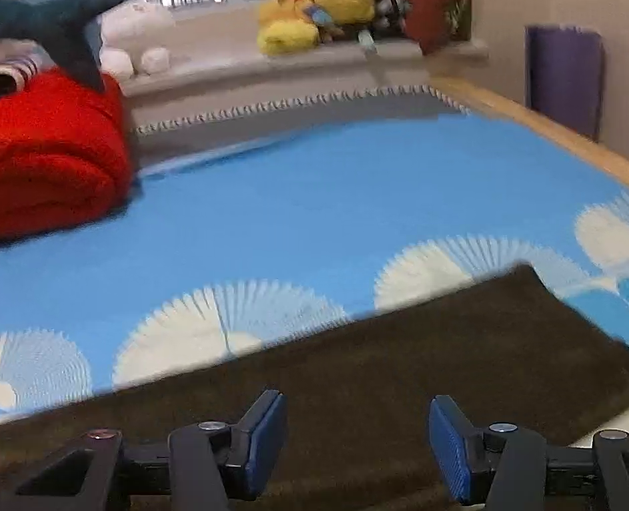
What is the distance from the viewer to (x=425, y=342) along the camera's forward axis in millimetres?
493

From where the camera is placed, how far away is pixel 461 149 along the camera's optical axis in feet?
3.005

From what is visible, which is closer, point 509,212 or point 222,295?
point 222,295

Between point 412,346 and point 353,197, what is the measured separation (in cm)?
36.2

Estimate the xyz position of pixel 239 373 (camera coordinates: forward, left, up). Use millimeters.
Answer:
(486, 76, -117)

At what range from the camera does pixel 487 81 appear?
1.346 meters

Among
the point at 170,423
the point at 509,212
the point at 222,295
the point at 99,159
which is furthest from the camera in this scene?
the point at 99,159

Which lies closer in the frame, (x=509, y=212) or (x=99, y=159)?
(x=509, y=212)

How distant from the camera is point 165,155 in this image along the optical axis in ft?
3.524

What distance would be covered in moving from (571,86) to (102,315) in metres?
1.144

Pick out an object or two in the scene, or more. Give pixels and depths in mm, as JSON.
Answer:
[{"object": "purple mat", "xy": [563, 73], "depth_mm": 1075}]

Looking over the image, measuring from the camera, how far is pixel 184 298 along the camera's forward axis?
2.023 ft

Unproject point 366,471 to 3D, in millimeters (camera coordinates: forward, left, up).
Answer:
(368, -39, -170)

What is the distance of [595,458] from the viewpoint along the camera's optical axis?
0.076 metres

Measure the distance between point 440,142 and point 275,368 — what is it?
25.35 inches

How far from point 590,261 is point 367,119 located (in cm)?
68.6

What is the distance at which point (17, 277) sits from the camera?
2.347 feet

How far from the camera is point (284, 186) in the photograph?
0.862 meters
